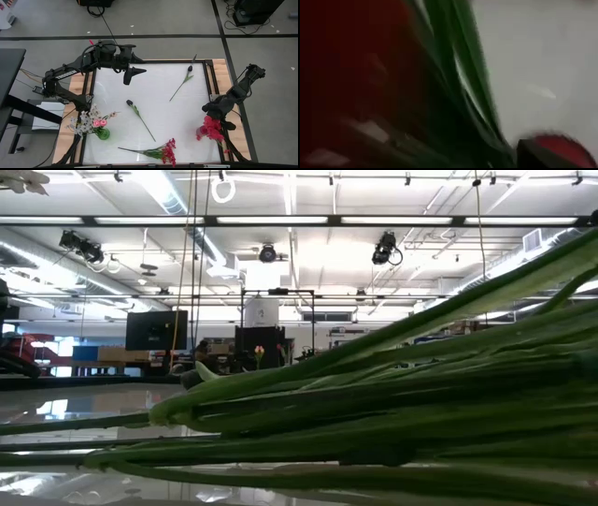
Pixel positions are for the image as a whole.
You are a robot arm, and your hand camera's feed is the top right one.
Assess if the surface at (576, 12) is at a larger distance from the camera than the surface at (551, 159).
Yes.
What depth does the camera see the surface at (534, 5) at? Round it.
~30 cm.
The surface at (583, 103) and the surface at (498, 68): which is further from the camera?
The surface at (498, 68).
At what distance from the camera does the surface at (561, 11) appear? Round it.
~29 cm.
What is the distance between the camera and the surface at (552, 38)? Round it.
~28 cm.
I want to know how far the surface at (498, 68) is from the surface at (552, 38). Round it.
~6 cm.
